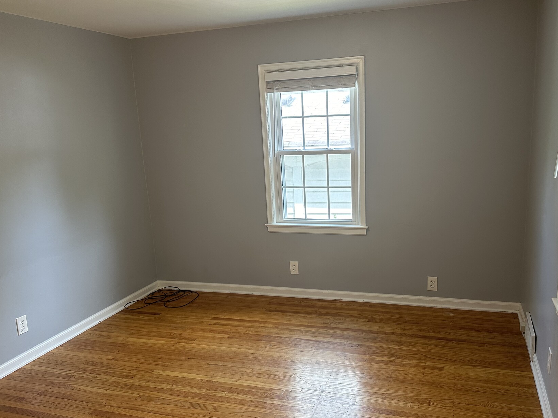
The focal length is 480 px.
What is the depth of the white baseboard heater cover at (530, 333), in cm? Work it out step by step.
Edge pixels: (525, 313), (535, 353)
Real size ≈ 28.0 cm
Size in pixels = √((535 − 525)² + (353 − 313)²) = 41 px
Depth = focal length × real size / size in pixels = 480 × 28.0 / 41 = 327.8 cm
